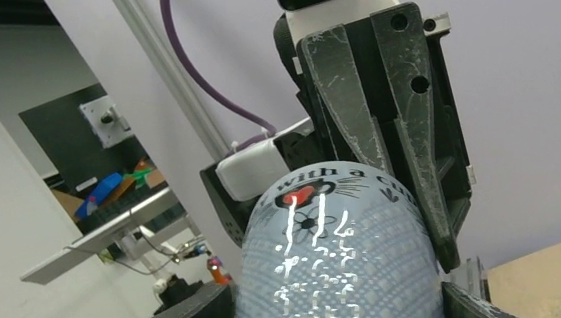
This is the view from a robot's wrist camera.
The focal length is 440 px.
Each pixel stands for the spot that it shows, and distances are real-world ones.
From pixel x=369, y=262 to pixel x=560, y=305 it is 534 mm.
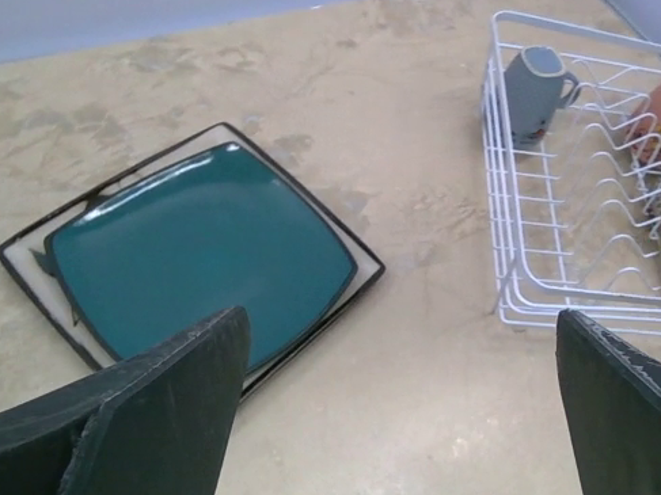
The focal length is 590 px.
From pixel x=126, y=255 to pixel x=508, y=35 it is 519 mm.
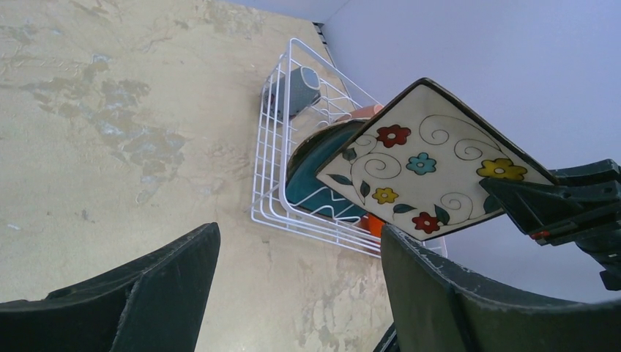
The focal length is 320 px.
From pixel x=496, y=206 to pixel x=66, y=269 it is 477 mm.
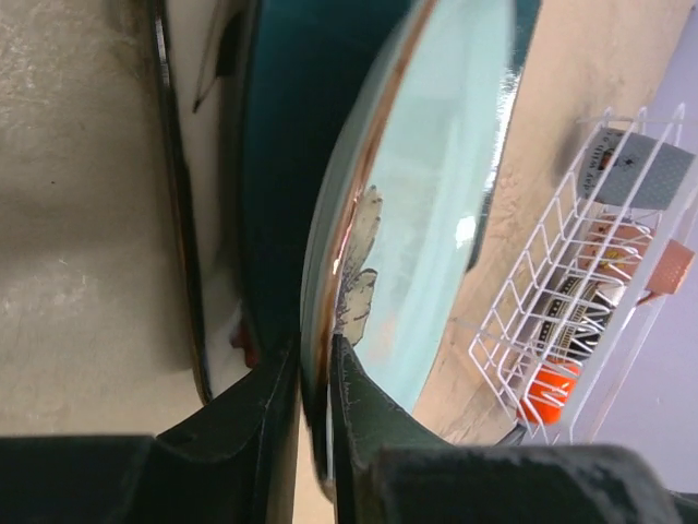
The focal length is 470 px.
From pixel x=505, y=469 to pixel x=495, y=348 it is 534 mm.
